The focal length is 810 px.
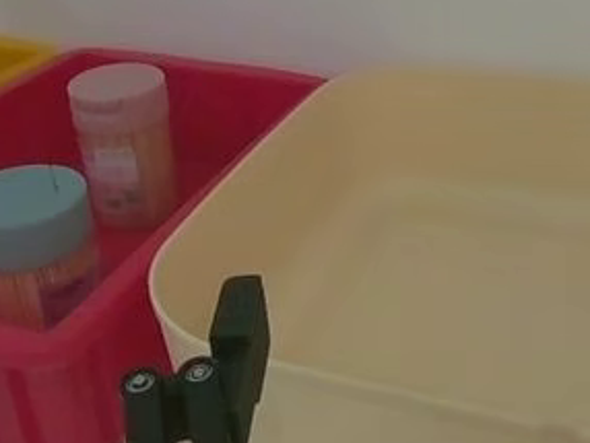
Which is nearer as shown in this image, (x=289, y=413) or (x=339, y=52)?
(x=289, y=413)

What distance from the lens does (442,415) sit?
0.752 ft

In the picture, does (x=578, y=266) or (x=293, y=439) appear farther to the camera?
(x=578, y=266)

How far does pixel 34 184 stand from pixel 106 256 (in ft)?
0.347

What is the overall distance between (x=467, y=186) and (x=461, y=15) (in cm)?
9.9

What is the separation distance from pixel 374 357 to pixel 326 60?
0.627 ft

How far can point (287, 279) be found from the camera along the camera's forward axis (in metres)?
0.411

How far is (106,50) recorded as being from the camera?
0.515 metres

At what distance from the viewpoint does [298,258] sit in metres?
0.420

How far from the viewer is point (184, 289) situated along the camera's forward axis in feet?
1.047

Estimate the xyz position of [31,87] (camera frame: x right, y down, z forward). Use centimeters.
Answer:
(-15.0, -7.8, 48.2)

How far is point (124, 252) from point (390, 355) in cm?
15.7

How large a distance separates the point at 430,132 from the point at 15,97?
0.768ft

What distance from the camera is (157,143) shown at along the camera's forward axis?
441mm

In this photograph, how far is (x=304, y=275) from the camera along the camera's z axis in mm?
418

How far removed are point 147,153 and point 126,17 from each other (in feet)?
0.410

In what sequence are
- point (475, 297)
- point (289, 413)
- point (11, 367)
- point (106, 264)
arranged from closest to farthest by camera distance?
point (289, 413) < point (11, 367) < point (475, 297) < point (106, 264)

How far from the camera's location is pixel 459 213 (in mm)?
455

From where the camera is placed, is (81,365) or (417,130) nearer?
(81,365)

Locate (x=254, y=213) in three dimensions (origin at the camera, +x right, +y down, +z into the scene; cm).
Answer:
(-1.7, -0.4, 37.5)

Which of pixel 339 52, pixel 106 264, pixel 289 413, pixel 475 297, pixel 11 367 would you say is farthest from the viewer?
pixel 339 52

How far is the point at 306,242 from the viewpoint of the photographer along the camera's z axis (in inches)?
16.86

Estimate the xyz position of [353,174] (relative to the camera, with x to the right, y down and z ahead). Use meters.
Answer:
(0.034, -0.028, 0.467)
